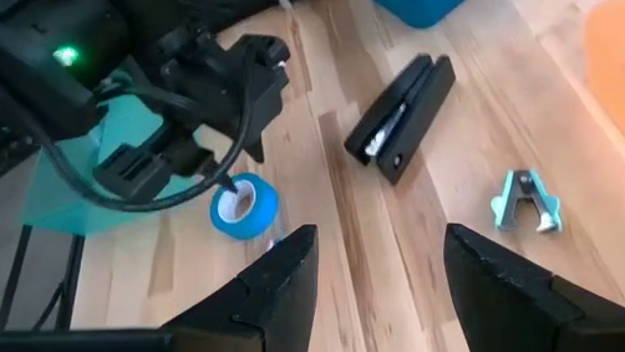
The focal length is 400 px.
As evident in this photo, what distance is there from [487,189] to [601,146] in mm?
90

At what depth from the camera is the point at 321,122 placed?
1.382ft

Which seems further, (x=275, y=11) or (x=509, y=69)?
(x=275, y=11)

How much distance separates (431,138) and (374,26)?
172mm

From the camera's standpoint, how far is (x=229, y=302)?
0.067 meters

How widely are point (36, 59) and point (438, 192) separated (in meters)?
0.276

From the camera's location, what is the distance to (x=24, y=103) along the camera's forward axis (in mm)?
214

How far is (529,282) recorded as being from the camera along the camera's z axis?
0.225 feet

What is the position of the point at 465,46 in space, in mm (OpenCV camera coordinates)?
(151, -128, 383)

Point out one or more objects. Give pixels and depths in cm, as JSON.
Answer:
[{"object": "teal remover", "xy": [526, 202], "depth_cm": 28.6}, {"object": "stapler", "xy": [400, 113], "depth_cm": 35.2}]

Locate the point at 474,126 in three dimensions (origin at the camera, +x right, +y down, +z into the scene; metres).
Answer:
(0.142, -0.044, 0.340)

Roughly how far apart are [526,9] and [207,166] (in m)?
0.330

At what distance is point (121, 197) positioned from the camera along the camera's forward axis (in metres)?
0.285

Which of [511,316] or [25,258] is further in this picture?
[25,258]

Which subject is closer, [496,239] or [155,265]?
[496,239]

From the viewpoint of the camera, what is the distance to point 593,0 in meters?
0.341

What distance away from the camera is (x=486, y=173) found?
1.039 feet

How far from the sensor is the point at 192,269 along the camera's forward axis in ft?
1.345
